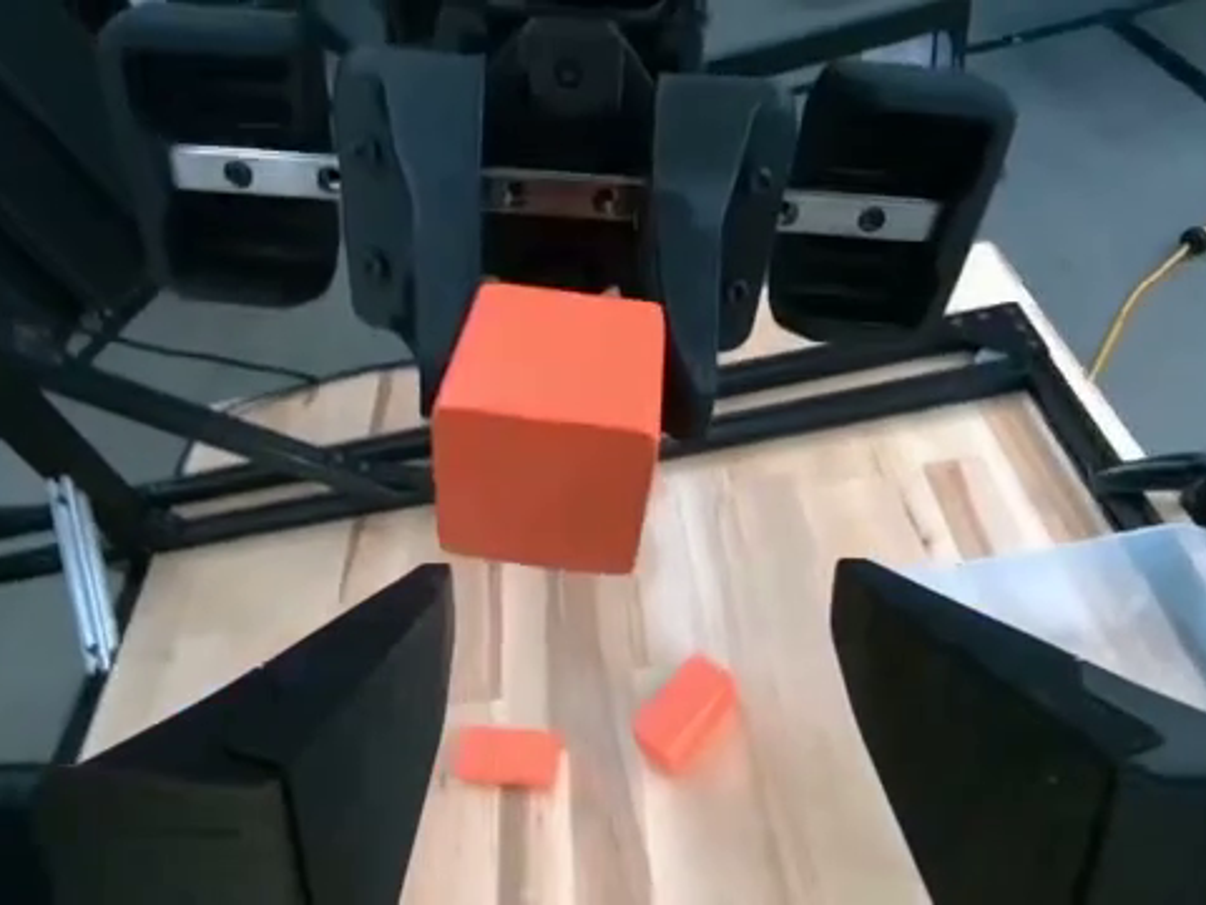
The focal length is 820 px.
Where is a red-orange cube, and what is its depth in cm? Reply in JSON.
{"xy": [546, 413], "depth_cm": 10.8}
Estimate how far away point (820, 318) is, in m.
0.20
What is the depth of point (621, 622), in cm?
56.0
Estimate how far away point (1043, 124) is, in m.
2.45
